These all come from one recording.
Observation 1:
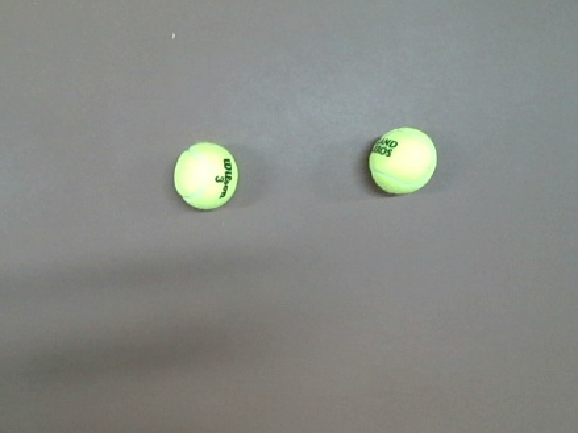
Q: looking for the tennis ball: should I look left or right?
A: right
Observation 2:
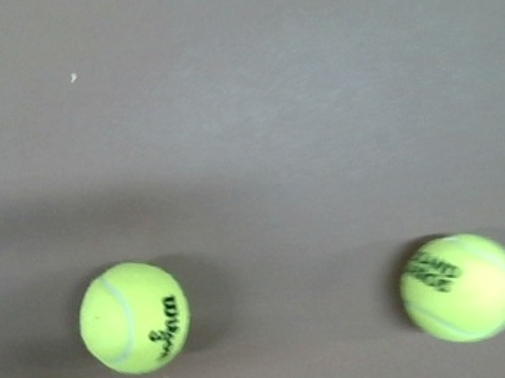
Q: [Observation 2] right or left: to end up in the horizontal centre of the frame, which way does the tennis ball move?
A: right
